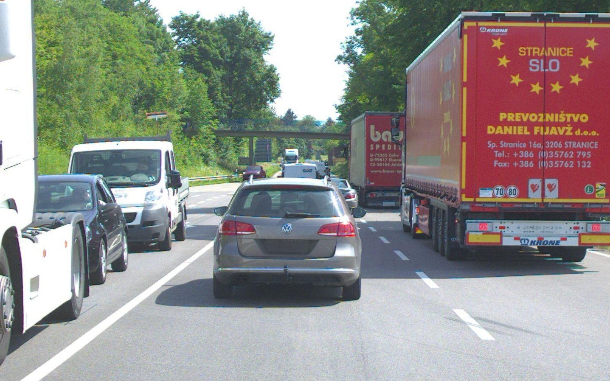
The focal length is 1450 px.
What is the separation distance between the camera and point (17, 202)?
11099mm

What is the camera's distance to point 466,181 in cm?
2332

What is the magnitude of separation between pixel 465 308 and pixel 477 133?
17.5 feet

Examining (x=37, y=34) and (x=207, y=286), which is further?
(x=207, y=286)

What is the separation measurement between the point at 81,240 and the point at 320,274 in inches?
120

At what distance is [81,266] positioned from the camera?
1404cm

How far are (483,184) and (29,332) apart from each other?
11.2 meters

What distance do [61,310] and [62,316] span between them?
1721 mm

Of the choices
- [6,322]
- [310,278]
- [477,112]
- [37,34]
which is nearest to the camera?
[6,322]

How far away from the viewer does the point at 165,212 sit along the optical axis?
27.5 m

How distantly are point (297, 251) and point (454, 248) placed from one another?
1073 cm

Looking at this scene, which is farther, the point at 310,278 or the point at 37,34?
the point at 310,278

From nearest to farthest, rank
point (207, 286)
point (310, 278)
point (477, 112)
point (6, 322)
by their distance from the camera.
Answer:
point (6, 322)
point (310, 278)
point (207, 286)
point (477, 112)

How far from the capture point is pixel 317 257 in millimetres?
16113

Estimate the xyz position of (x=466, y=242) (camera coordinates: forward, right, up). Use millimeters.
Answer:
(24206, 2693, -858)

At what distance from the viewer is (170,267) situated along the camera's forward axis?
22.8 m

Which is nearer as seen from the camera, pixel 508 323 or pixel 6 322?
pixel 6 322

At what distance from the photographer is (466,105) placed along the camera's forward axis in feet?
77.0

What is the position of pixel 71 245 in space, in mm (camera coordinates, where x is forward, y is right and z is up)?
(13405, -2141, -499)

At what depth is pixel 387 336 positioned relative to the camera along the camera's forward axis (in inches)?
542

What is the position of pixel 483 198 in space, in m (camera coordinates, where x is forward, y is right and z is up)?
(21.89, 2.69, -0.12)

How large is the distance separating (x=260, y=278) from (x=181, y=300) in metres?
1.55

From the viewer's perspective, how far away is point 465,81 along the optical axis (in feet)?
77.8
